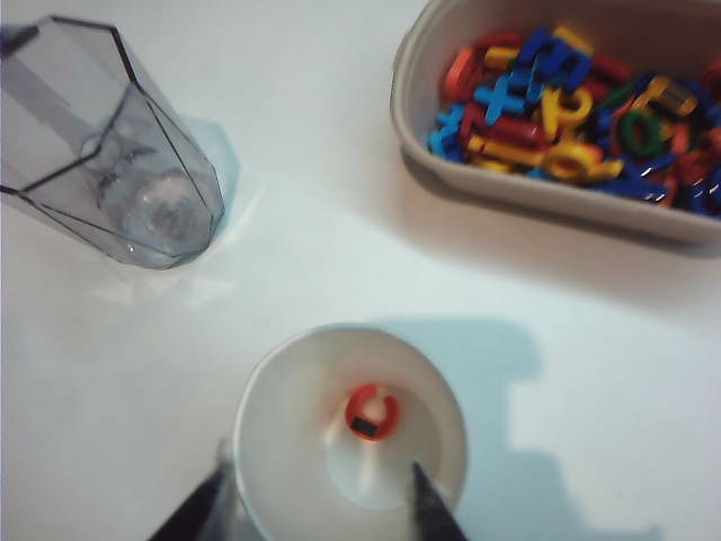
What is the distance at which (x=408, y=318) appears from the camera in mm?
252

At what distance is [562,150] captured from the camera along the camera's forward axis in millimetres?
229

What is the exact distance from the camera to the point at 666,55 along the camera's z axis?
0.827 feet

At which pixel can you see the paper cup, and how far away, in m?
(350, 445), 0.232 m

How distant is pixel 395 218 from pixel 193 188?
0.335ft

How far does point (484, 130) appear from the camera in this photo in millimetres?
257

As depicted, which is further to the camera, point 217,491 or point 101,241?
point 101,241

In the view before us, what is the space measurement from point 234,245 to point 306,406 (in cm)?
11.2

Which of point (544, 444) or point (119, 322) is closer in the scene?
point (544, 444)

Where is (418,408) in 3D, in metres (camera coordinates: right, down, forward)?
(0.023, 0.063, 0.232)

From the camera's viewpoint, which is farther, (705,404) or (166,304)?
(166,304)

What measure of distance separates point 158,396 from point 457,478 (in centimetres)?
16.8

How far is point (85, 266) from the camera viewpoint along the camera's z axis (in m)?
0.289

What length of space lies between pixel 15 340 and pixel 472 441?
0.247 m

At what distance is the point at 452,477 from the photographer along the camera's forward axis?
0.156 metres

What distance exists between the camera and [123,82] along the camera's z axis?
228 mm

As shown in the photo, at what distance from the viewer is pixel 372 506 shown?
224mm

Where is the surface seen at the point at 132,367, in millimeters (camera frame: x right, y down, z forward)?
(-121, 51, 264)
